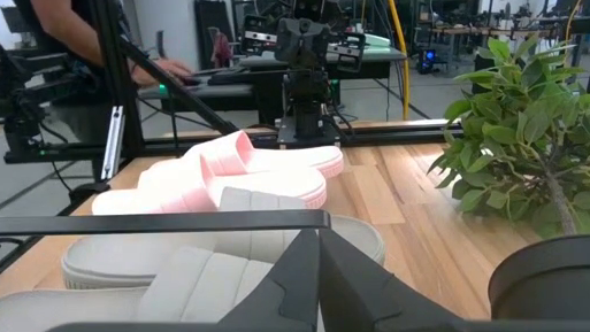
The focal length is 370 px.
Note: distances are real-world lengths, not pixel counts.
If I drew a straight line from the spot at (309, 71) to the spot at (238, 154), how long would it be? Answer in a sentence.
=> The direct distance between the spot at (309, 71) and the spot at (238, 154) works out to 0.300 m.
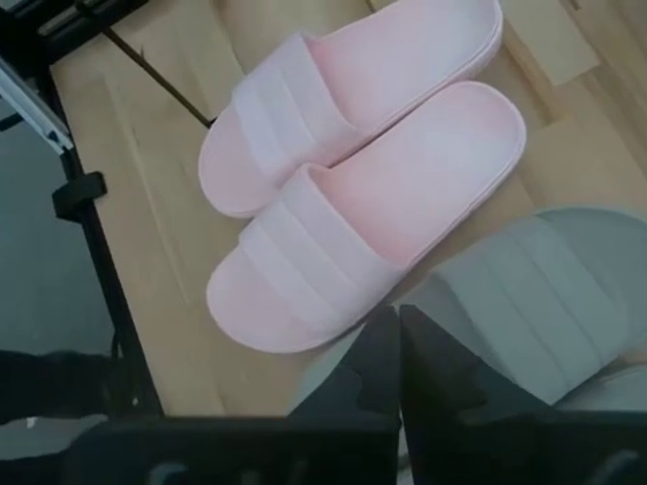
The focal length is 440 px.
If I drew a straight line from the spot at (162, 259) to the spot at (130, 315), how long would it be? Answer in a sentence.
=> The direct distance between the spot at (162, 259) and the spot at (130, 315) works out to 0.063 m.
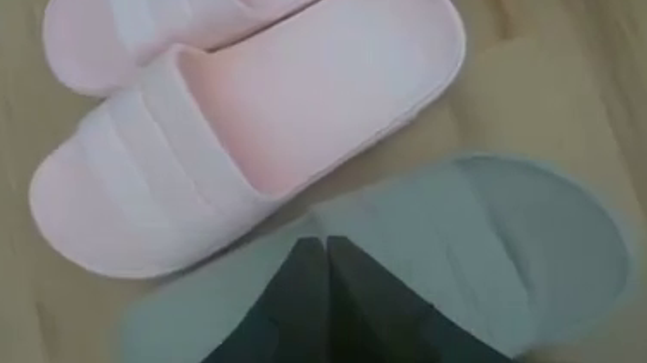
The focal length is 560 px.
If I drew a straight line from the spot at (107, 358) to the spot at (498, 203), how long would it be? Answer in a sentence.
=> The direct distance between the spot at (107, 358) and the spot at (498, 203) works out to 0.267 m.
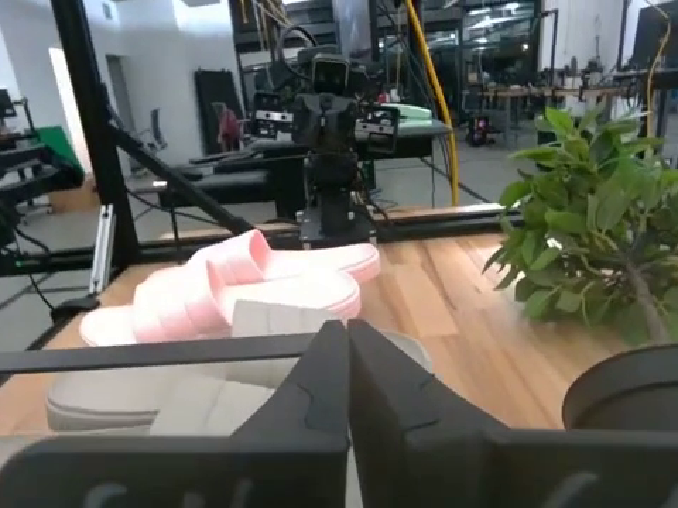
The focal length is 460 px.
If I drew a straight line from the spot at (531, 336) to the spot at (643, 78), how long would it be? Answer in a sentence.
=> The direct distance between the spot at (531, 336) and the spot at (643, 78) works out to 4.933 m.
